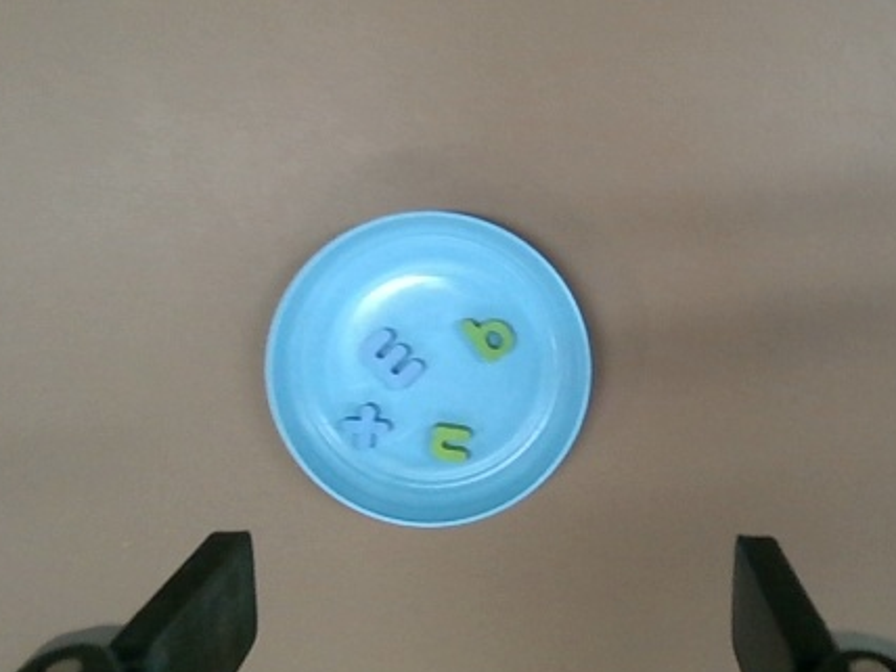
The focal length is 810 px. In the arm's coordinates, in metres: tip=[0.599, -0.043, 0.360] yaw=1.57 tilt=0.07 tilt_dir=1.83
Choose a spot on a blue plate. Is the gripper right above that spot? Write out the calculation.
Blue plate: pixel (434, 369)
Spot straight below the gripper: (494, 333)
Gap right in the image ≈ -0.039 m
Gap up in the image ≈ -0.023 m
Image right, in the arm's axes = (cos(yaw), sin(yaw)) = (cos(1.57), sin(1.57)) = (0.001, 1.000)
Image up, in the arm's axes = (-sin(yaw), cos(yaw)) = (-1.000, 0.001)
Move = gap right * image right + gap up * image up = -0.039 * (0.001, 1.000) + (-0.023) * (-1.000, 0.001) = (0.023, -0.039) m
Target = tip + move = (0.599, -0.043) + (0.023, -0.039) = (0.622, -0.082) m
Length of the move = sqrt(0.023^2 + (-0.039)^2) = 0.045 m
Lined up (within 0.02 m)? 0.045 >= 0.02, so no
